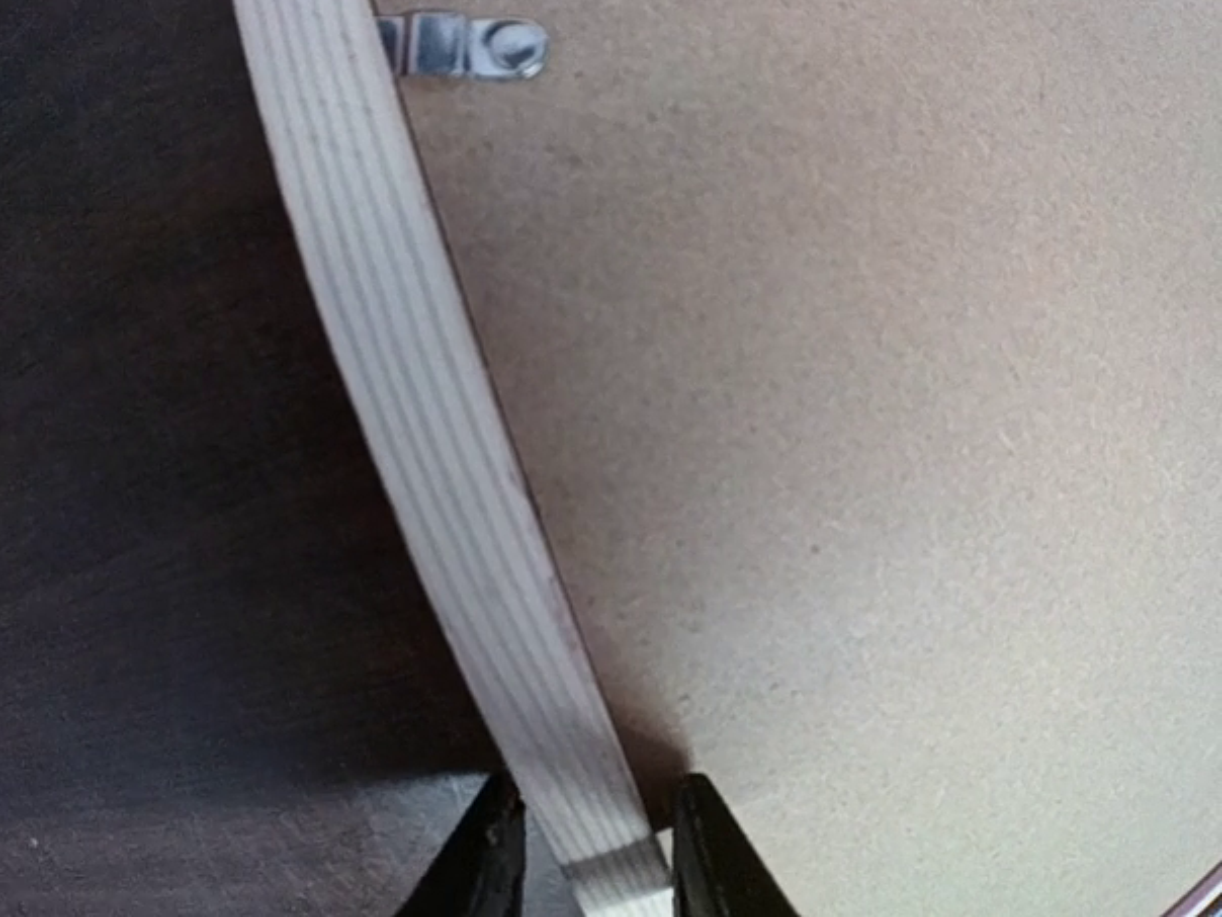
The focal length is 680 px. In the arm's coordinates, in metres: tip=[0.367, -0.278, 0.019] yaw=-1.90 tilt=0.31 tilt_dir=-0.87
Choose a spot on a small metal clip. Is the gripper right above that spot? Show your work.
Small metal clip: at (427, 45)
Where the gripper would land: (598, 804)
Gap right in the image ~ -0.023 m
Gap up in the image ~ 0.104 m
Image right, in the arm's axes = (cos(yaw), sin(yaw)) = (cos(-1.90), sin(-1.90)) = (-0.323, -0.946)
Image up, in the arm's axes = (-sin(yaw), cos(yaw)) = (0.946, -0.323)
Move = gap right * image right + gap up * image up = -0.023 * (-0.323, -0.946) + 0.104 * (0.946, -0.323) = (0.106, -0.012) m
New position = tip + move = (0.367, -0.278) + (0.106, -0.012) = (0.473, -0.290) m
Distance to move = sqrt(0.106**2 + (-0.012)**2) = 0.107 m
Lined up (within 0.02 m)? 0.107 >= 0.02, so no
